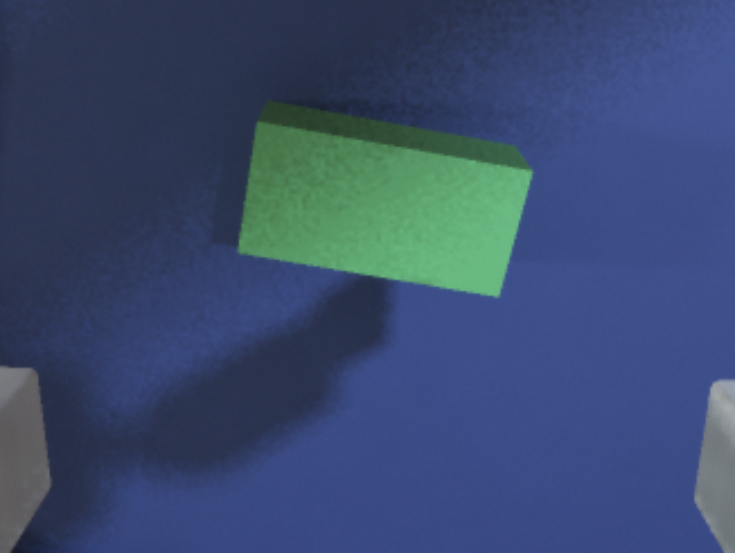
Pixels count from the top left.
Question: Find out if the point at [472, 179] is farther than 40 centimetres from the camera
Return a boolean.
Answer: False

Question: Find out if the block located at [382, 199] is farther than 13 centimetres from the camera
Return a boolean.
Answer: True

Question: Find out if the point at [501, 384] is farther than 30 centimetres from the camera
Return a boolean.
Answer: False

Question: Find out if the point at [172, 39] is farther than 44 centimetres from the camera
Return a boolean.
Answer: False

